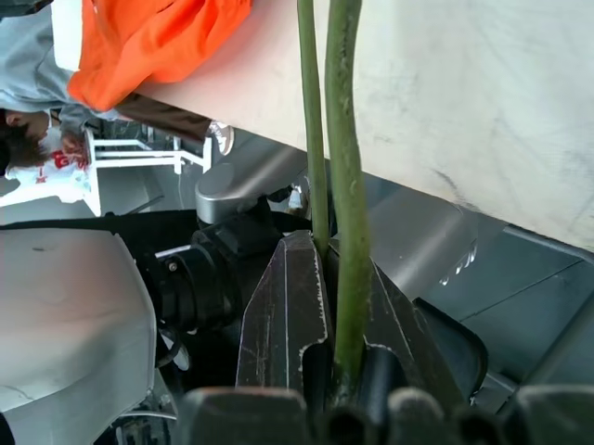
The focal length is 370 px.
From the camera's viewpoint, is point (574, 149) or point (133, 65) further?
point (133, 65)

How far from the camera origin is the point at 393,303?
0.218 feet

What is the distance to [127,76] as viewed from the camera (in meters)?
0.316

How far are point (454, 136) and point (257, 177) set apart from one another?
288mm

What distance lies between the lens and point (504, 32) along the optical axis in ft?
0.479

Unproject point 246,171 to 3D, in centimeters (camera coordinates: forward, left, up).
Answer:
(43.0, 5.2, 5.9)

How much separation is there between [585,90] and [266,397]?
0.155m

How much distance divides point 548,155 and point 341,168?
125 mm

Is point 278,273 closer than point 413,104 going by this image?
Yes

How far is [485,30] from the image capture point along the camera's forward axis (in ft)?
0.494

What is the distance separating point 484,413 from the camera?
0.163ft

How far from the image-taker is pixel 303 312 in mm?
62

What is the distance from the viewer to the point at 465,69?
0.160 m

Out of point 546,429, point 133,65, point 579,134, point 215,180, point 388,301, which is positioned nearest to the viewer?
point 546,429

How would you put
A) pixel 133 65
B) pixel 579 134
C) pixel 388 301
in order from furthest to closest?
pixel 133 65, pixel 579 134, pixel 388 301

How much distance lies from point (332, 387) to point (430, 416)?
0.055ft

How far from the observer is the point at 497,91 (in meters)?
0.152

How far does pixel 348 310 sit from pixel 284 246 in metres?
0.026

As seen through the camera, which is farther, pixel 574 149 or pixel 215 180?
pixel 215 180

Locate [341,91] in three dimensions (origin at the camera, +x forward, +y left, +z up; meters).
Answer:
(0.060, -0.008, 0.021)

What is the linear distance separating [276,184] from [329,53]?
389 millimetres

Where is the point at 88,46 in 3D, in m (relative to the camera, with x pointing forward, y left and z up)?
(0.363, 0.202, 0.174)

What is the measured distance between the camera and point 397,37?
17.7 centimetres
